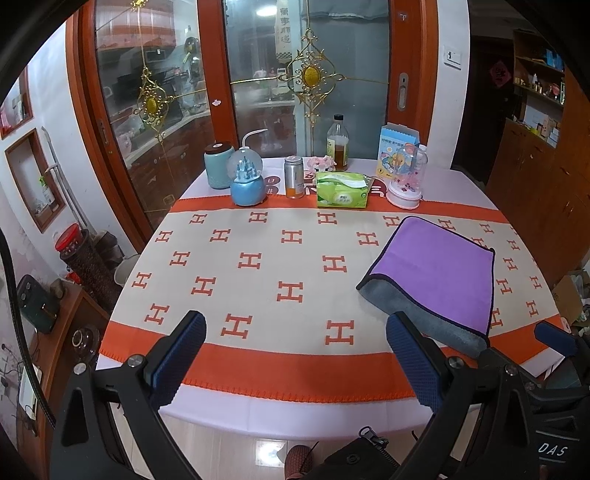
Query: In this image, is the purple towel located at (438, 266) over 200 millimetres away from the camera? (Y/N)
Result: Y
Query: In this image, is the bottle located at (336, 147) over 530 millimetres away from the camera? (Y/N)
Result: Y
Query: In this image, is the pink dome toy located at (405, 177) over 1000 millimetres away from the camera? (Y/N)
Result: N
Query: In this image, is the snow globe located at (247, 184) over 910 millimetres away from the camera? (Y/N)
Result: N
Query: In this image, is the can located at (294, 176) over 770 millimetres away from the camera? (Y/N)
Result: N
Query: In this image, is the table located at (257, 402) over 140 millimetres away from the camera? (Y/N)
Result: Y
